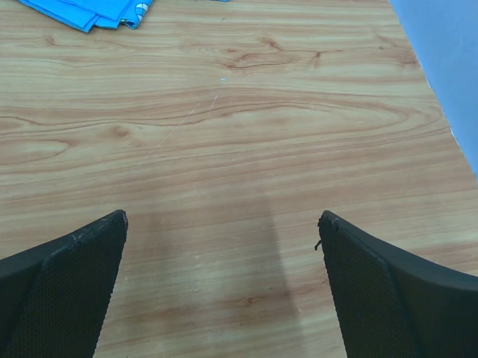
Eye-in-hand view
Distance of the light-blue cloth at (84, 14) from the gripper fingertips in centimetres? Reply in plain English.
Measured at the fingertips, my distance to the light-blue cloth at (84, 14) is 17.8 cm.
